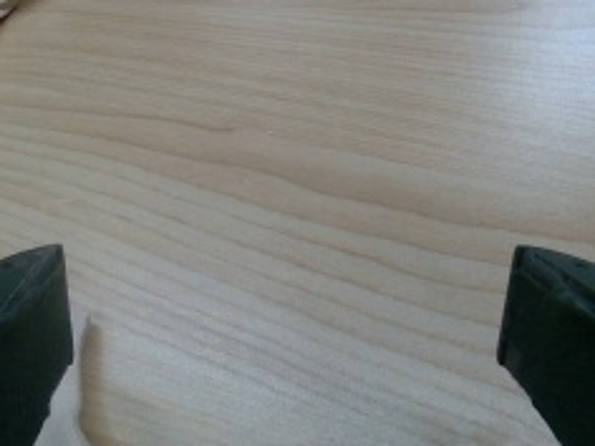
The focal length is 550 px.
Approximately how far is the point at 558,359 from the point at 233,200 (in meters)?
0.117

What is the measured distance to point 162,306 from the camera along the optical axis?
15.8cm

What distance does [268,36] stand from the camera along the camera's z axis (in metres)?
0.231

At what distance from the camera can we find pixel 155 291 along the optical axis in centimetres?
16.2

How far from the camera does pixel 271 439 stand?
13.4 centimetres

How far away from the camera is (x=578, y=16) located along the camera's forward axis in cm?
22.1

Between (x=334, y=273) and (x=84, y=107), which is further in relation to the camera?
(x=84, y=107)

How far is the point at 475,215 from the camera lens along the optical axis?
17.1 centimetres

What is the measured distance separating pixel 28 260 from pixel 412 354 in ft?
0.326

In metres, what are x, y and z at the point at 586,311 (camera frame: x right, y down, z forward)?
(0.039, 0.012, 0.078)

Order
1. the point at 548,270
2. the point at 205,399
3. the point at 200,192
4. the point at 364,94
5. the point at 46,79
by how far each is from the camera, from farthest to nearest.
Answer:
the point at 46,79
the point at 364,94
the point at 200,192
the point at 205,399
the point at 548,270

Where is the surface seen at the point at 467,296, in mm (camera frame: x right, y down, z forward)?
(46, 20, 155)

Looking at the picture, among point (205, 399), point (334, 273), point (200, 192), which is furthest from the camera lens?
point (200, 192)

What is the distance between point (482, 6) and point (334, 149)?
0.095 m

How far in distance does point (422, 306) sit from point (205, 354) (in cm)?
6.1

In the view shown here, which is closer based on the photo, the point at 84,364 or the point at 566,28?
the point at 84,364

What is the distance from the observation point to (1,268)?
8.3 cm

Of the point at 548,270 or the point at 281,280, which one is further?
the point at 281,280

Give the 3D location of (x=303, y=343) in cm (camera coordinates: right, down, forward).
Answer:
(0.1, 3.3, 14.9)

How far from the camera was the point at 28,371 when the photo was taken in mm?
77

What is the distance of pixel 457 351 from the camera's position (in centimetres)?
14.6

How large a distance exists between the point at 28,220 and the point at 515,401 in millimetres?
159

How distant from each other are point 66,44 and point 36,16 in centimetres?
3.3
